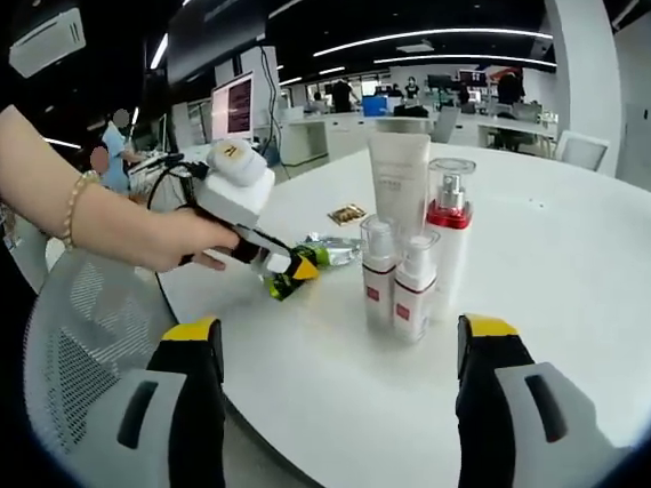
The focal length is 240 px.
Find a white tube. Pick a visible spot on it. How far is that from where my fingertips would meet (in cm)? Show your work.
Where the fingertips would meet: pixel (359, 313), depth ~ 12.8 cm
White tube: pixel (400, 156), depth ~ 20.0 cm
Forward = object depth - fingertip depth = 20.0 - 12.8 = 7.2 cm
Right of the fingertips ~ 4.2 cm
Down from the fingertips ~ -10.6 cm
Total distance = sqrt(forward**2 + right**2 + down**2) = sqrt(7.2**2 + 4.2**2 + (-10.6)**2) = 13.5 cm
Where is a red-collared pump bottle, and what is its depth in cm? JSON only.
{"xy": [450, 205], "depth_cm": 17.9}
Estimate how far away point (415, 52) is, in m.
4.57
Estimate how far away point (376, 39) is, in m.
4.11
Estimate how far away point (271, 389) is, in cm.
17.9
